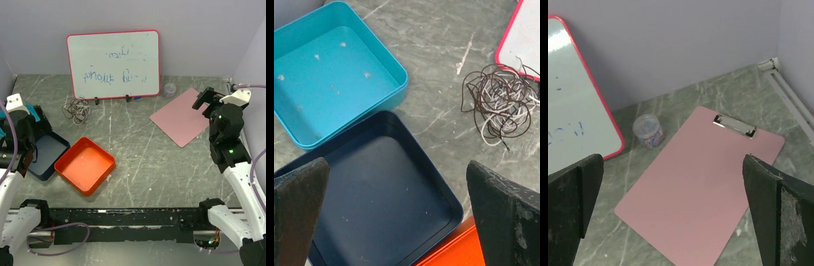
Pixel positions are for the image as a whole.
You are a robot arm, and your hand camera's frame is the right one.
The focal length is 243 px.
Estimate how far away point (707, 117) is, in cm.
56.8
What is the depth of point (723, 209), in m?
0.435
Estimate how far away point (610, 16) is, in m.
0.481
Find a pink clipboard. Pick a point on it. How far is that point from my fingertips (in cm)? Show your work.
Where the fingertips would meet: pixel (672, 161), depth: about 14.9 cm
Pink clipboard: pixel (702, 182), depth: about 47.5 cm
Forward = object depth - fingertip depth = 47.5 - 14.9 = 32.6 cm
Right of the fingertips: about 4.8 cm
Down from the fingertips: about 8.3 cm
Total distance = sqrt(forward^2 + right^2 + down^2) = sqrt(32.6^2 + 4.8^2 + 8.3^2) = 34.0 cm
